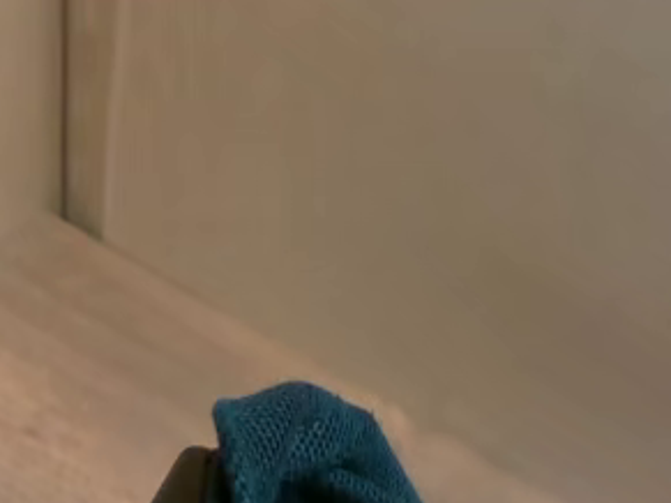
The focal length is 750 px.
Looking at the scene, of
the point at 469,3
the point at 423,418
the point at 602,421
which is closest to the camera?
the point at 469,3

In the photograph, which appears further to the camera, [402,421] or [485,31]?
[402,421]

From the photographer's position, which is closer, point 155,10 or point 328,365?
point 155,10

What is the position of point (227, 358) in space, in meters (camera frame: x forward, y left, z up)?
(0.797, 0.118, -0.114)

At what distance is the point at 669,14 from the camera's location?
19.74 inches

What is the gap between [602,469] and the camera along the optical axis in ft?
2.45

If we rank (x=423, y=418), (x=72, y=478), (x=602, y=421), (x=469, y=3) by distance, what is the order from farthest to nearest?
(x=423, y=418) → (x=602, y=421) → (x=72, y=478) → (x=469, y=3)

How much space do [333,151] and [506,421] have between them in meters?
0.32

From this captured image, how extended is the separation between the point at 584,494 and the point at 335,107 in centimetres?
45.3

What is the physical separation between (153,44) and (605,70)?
385 mm

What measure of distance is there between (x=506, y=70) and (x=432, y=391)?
1.144 ft

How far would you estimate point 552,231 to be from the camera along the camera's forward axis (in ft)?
2.05

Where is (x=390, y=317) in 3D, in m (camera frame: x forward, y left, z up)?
(0.744, -0.051, -0.063)

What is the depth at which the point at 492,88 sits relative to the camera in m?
0.57

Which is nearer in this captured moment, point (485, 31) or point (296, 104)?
point (485, 31)

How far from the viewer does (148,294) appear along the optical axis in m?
0.83

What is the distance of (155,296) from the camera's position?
2.744 ft

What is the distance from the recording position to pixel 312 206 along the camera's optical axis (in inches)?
27.85

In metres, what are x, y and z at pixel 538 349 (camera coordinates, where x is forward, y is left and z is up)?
(0.698, -0.177, -0.086)

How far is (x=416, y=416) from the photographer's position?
2.651 ft

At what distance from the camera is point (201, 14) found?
2.085 feet

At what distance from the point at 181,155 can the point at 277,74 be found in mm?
155

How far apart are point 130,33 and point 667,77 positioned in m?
0.45
